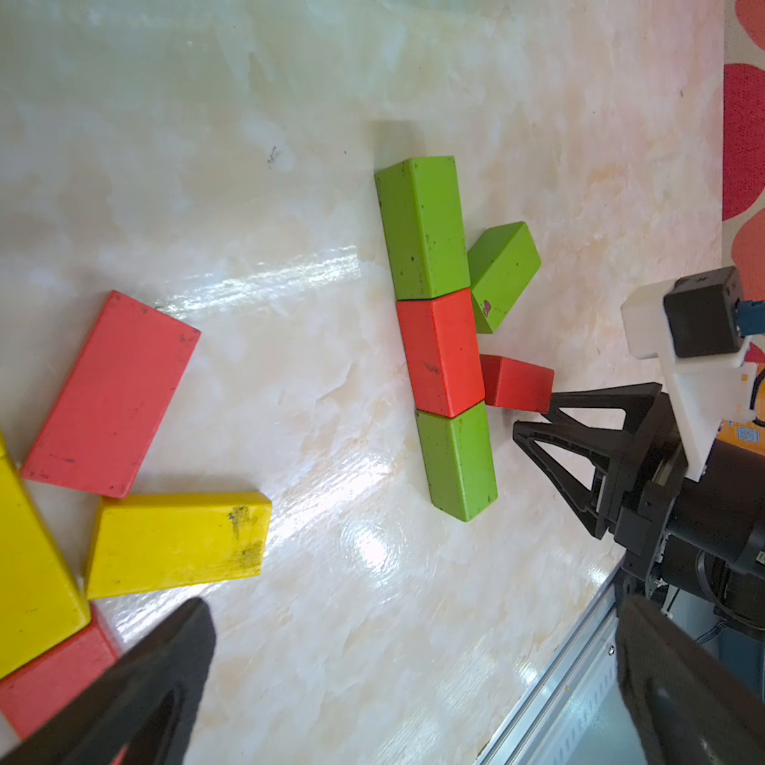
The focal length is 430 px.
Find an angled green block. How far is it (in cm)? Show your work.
Pixel: (505, 261)
Opposite edges: (497, 227), (511, 309)
Apparent size = sqrt((511 - 497)**2 + (309 - 227)**2) = 83 px
Physical size ~ 4.9 cm
Distance from the camera = focal length * physical size / apparent size = 430 * 4.9 / 83 = 25.4 cm
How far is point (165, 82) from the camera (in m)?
0.155
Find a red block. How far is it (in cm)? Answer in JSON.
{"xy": [88, 452], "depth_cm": 14.0}
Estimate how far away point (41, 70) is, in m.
0.134
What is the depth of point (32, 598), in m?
0.134
